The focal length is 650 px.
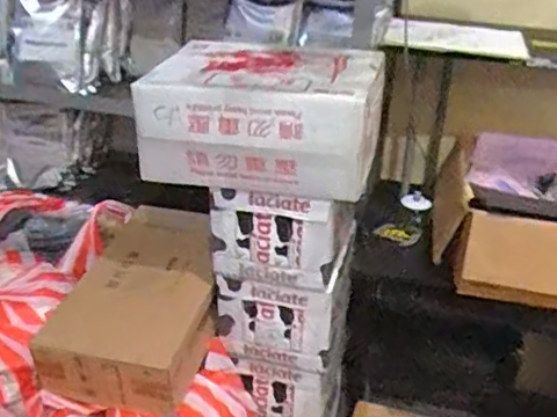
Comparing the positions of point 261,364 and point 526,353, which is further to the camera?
point 526,353

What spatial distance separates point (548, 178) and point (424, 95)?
382 mm

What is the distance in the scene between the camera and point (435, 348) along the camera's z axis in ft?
5.757

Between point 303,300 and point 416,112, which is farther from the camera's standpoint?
point 416,112

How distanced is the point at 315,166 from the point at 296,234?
14.6 cm

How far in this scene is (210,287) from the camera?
1272 mm

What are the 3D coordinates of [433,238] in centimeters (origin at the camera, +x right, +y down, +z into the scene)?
(36.9, 7.0, 154.4)

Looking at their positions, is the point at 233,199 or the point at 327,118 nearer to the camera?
the point at 327,118

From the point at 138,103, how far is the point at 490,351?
1181mm

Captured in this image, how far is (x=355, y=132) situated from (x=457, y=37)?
0.539 m

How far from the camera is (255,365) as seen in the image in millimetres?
1349

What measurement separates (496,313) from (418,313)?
0.204 m

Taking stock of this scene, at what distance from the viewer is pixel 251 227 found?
3.949ft

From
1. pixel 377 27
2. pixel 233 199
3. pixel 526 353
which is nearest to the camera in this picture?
pixel 233 199

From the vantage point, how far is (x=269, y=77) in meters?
1.110

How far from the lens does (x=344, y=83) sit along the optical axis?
3.582 ft

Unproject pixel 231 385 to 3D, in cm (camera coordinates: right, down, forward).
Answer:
(-9.7, 36.7, 134.3)

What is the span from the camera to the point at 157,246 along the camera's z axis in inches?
54.04

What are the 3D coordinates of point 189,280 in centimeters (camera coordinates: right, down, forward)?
(-17.6, 14.4, 128.7)

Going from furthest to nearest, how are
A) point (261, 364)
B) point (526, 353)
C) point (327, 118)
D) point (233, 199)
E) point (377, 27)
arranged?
point (526, 353) > point (377, 27) > point (261, 364) > point (233, 199) > point (327, 118)

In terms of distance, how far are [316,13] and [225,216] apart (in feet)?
1.917

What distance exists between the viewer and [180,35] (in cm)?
158.9

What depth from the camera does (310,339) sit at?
1.292 metres
